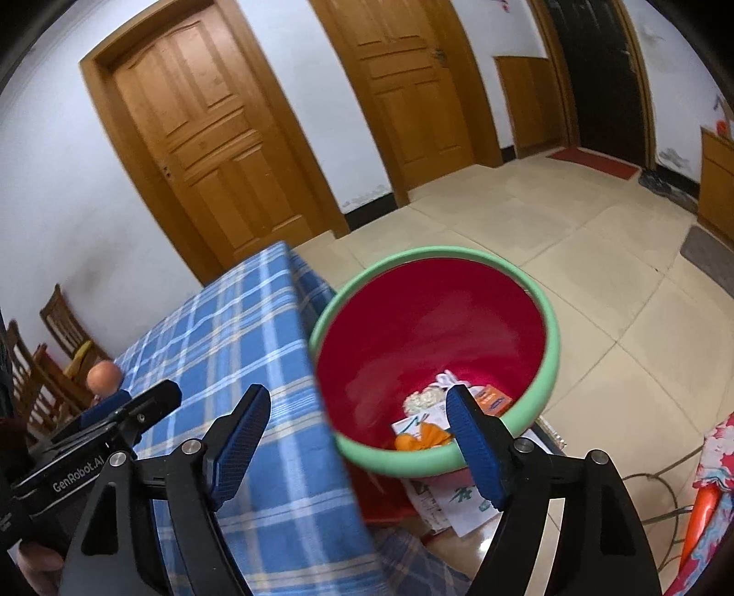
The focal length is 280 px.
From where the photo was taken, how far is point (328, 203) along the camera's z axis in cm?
157.6

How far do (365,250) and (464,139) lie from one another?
1.307m

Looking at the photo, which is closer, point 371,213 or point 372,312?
point 372,312

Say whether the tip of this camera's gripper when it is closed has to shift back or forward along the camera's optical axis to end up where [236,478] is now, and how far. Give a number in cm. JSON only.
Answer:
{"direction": "back", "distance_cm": 5.8}

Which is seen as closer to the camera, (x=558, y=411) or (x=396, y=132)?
(x=558, y=411)

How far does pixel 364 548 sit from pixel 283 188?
183.5 cm

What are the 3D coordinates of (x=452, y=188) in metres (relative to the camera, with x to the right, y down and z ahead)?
(0.614, -0.841, 1.704)

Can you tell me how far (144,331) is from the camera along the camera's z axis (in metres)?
1.557

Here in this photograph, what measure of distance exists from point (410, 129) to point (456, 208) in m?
0.716

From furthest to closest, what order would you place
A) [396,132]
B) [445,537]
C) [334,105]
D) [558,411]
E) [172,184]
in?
[396,132] > [172,184] > [334,105] > [558,411] > [445,537]

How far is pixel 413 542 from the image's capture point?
0.252 m

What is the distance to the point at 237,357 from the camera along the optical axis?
11.22 inches

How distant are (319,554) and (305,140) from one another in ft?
5.396

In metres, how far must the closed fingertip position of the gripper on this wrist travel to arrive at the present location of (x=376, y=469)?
0.080

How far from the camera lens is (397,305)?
35.3 centimetres

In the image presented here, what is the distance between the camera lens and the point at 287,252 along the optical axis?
0.445 m

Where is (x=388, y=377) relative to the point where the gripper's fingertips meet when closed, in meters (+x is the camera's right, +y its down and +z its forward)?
(0.039, 0.056, 0.279)

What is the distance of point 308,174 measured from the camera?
1.451 m

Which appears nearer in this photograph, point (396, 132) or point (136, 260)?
point (136, 260)

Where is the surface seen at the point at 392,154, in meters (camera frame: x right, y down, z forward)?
(0.191, -0.971, 1.524)

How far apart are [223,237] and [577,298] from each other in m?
1.943

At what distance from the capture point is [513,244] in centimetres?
110.3

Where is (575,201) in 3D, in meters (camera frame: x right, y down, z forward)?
(1.194, -0.625, 1.156)

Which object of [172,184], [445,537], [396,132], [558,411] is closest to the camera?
[445,537]

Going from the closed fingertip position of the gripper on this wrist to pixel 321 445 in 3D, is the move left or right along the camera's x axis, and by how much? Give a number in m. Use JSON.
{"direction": "left", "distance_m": 0.028}

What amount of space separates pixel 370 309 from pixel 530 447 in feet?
0.928

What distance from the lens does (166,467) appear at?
0.057m
